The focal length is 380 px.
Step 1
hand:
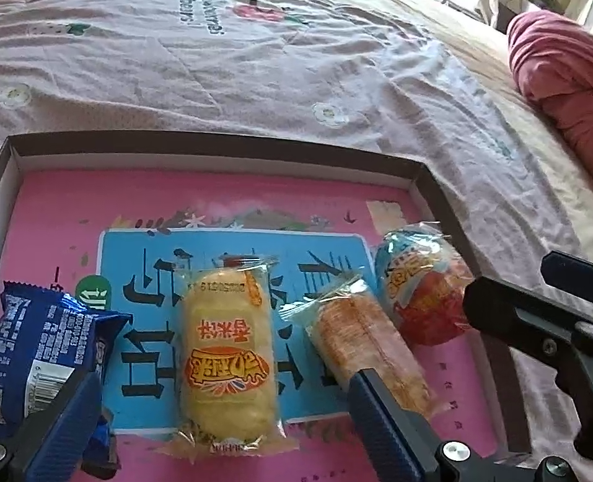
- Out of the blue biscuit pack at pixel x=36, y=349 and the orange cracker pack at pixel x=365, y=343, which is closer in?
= blue biscuit pack
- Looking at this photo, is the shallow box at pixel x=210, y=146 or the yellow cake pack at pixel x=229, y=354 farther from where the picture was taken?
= shallow box
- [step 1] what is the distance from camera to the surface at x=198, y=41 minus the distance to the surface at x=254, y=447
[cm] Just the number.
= 21.7
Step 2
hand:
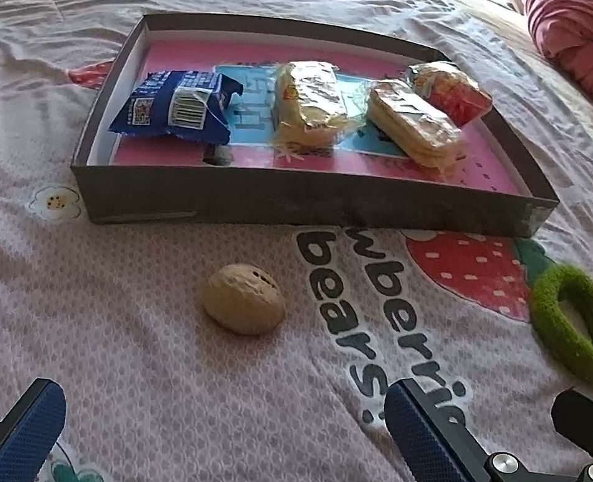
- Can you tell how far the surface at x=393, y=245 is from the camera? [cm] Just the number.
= 21.2
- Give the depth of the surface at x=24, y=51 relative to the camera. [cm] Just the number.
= 28.8
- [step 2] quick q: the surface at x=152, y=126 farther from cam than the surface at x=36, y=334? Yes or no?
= yes
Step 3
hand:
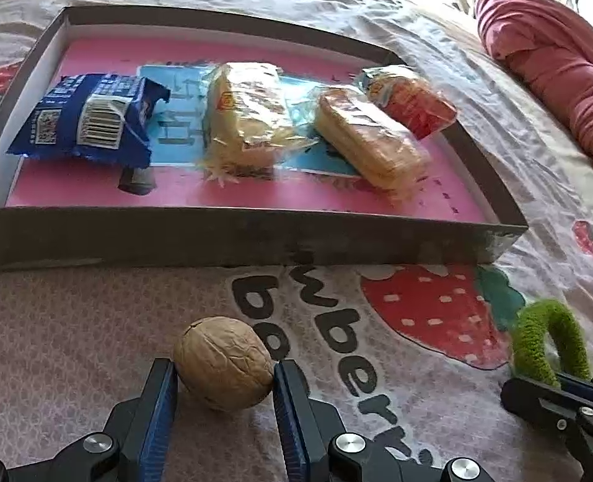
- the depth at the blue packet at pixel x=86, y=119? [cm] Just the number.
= 15.5
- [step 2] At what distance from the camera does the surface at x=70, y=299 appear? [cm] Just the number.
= 14.8
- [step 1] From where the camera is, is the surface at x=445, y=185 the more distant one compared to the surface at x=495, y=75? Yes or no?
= no
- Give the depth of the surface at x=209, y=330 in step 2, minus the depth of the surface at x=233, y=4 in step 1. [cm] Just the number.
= -31.9
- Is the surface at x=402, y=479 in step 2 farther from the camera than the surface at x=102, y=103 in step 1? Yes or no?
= no
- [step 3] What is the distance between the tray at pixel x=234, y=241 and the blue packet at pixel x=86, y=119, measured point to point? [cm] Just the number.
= 9.3
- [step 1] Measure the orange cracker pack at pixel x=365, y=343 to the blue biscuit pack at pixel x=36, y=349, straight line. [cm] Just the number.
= 15.3
